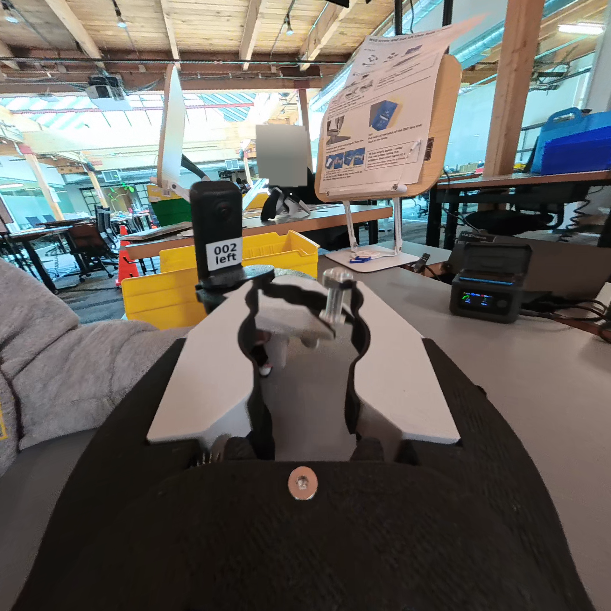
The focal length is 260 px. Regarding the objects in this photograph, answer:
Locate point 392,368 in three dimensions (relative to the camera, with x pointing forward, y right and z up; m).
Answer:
(0.080, 0.027, -0.020)

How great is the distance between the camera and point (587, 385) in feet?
0.733

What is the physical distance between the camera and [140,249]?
23.89 inches

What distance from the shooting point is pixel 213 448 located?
65 millimetres

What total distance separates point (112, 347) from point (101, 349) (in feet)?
0.038

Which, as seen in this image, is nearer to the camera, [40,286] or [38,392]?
[38,392]

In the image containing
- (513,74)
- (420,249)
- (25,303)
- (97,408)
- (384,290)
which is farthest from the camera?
(513,74)

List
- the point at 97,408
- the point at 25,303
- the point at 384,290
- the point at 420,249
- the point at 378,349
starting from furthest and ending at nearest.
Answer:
the point at 420,249 > the point at 384,290 > the point at 25,303 > the point at 97,408 > the point at 378,349

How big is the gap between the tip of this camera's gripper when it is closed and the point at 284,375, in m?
0.161

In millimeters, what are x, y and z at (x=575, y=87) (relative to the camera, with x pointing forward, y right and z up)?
(3430, 3613, 2923)

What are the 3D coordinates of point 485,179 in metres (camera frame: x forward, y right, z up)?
(1.660, 1.163, 0.813)

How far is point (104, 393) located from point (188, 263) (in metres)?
0.359

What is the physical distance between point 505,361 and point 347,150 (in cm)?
57.3

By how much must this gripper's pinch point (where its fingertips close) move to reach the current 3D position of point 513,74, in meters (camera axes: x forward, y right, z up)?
(1.881, 1.648, 1.822)

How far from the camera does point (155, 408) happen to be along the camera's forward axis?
0.069 metres

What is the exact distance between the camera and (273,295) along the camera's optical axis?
0.223 metres

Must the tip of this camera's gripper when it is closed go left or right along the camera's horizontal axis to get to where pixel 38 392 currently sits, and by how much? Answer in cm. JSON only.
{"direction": "left", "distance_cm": 24.2}

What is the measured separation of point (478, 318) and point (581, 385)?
5.09 inches

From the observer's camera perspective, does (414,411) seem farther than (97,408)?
No

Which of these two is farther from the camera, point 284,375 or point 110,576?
point 284,375

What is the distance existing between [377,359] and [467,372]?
0.225m

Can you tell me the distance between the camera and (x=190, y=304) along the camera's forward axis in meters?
0.379

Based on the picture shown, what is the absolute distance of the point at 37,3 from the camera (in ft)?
10.535

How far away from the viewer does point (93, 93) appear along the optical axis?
418.0cm

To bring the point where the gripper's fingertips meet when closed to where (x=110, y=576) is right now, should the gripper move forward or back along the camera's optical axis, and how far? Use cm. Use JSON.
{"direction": "back", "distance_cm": 11.4}

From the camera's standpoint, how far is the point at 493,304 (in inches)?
12.64

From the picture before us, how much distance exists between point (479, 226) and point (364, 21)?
4.802 meters
